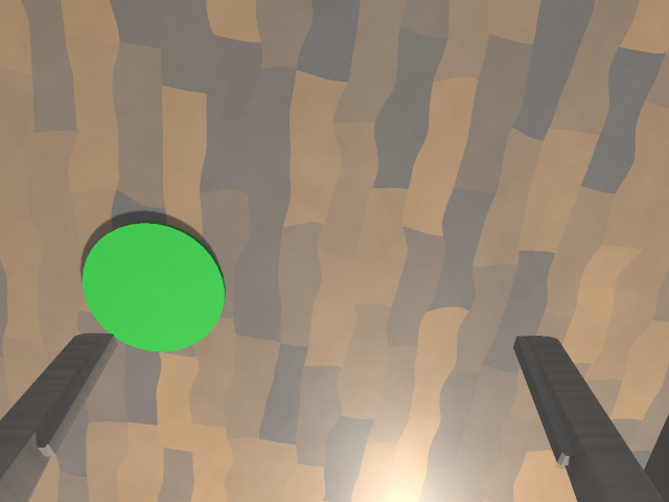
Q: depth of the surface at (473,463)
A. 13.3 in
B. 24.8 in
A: A.
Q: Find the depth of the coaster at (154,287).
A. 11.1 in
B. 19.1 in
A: A.
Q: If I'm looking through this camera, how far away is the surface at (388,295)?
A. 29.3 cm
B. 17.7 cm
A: A.
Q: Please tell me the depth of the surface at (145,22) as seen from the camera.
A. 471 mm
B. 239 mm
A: B.
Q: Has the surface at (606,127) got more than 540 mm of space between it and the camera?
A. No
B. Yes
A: A.
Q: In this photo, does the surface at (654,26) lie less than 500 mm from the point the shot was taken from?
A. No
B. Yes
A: B.
